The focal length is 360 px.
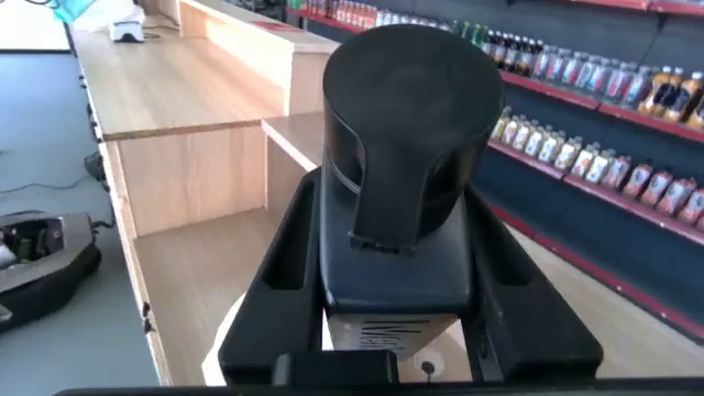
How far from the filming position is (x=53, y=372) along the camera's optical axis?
1.272 metres

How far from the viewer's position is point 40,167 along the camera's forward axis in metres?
2.191

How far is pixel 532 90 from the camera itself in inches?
76.01

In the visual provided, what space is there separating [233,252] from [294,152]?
0.944ft

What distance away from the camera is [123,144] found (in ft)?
2.398

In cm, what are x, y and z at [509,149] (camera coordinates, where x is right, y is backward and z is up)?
(89.2, -202.3, 26.7)

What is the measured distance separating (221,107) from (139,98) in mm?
203

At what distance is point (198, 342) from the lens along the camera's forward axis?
639 mm

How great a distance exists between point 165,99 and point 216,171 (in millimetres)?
226

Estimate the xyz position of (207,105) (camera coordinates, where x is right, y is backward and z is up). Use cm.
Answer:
(-35.8, -89.5, 22.8)

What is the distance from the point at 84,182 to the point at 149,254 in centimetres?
173.8

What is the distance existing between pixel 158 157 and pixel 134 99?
20.7cm

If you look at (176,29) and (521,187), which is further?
(521,187)

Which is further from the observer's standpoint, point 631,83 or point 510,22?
point 510,22

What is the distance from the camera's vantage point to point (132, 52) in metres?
1.233

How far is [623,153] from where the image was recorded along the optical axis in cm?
170.4

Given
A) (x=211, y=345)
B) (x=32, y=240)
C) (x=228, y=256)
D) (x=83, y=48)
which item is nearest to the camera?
(x=211, y=345)

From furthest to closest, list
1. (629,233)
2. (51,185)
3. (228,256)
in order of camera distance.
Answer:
(51,185), (629,233), (228,256)

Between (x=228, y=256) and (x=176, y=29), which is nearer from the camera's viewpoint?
(x=228, y=256)

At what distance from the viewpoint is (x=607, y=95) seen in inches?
64.59

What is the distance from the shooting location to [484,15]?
6.804 ft

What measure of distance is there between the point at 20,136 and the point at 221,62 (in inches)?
88.10

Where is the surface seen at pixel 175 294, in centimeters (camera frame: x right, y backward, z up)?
(-35.3, -72.1, -19.7)
